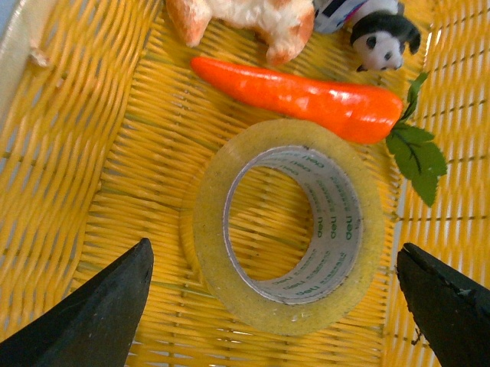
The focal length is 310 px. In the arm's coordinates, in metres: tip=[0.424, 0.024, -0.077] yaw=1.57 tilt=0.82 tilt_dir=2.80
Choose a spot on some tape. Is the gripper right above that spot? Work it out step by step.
Tape: at (205, 228)
Where the gripper would land: (230, 253)
Gap right in the image: about -0.013 m
Gap up in the image: about 0.011 m
Image right, in the arm's axes = (cos(yaw), sin(yaw)) = (cos(1.57), sin(1.57)) = (0.001, 1.000)
Image up, in the arm's axes = (-sin(yaw), cos(yaw)) = (-1.000, 0.001)
Move = gap right * image right + gap up * image up = -0.013 * (0.001, 1.000) + 0.011 * (-1.000, 0.001) = (-0.011, -0.013) m
Goal = tip + move = (0.424, 0.024) + (-0.011, -0.013) = (0.413, 0.011) m
Distance to move = sqrt((-0.011)^2 + (-0.013)^2) = 0.017 m
Lined up (within 0.02 m)? 0.017 < 0.02, so yes
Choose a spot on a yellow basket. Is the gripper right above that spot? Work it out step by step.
Yellow basket: at (76, 153)
Where the gripper would land: (230, 253)
Gap right in the image: about -0.073 m
Gap up in the image: about 0.047 m
Image right, in the arm's axes = (cos(yaw), sin(yaw)) = (cos(1.57), sin(1.57)) = (0.001, 1.000)
Image up, in the arm's axes = (-sin(yaw), cos(yaw)) = (-1.000, 0.001)
Move = gap right * image right + gap up * image up = -0.073 * (0.001, 1.000) + 0.047 * (-1.000, 0.001) = (-0.047, -0.073) m
Goal = tip + move = (0.424, 0.024) + (-0.047, -0.073) = (0.377, -0.049) m
Distance to move = sqrt((-0.047)^2 + (-0.073)^2) = 0.087 m
Lined up (within 0.02 m)? 0.087 >= 0.02, so no
